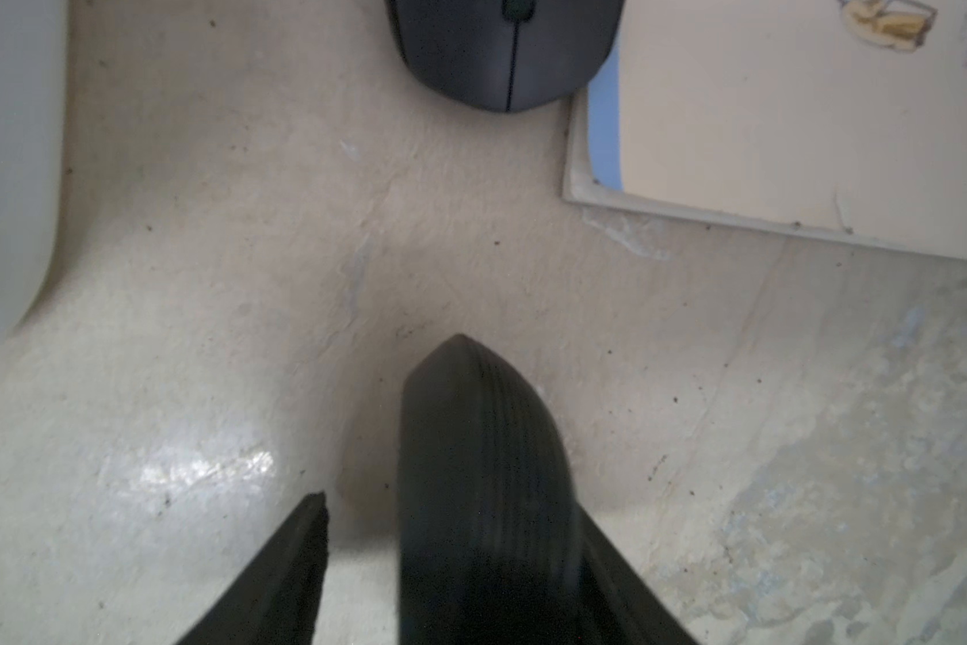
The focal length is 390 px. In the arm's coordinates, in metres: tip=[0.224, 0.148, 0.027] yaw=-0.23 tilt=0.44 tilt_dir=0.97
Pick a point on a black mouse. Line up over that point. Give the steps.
Black mouse: at (505, 29)
Spot straight below the gripper: (431, 484)
Offset right in the image ≈ 0.011 m
Offset up in the image ≈ 0.105 m
Image right, in the arm's axes = (cos(yaw), sin(yaw)) = (cos(-0.23), sin(-0.23)) = (0.974, -0.228)
Image up, in the arm's axes = (-sin(yaw), cos(yaw)) = (0.228, 0.974)
Move = offset right * image right + offset up * image up = 0.011 * (0.974, -0.228) + 0.105 * (0.228, 0.974) = (0.035, 0.100) m
Goal = tip + move = (0.224, 0.148) + (0.035, 0.100) = (0.259, 0.248) m
Distance to move = sqrt(0.035^2 + 0.100^2) = 0.106 m
Lined up to begin with (within 0.02 m)? 0.106 >= 0.02, so no
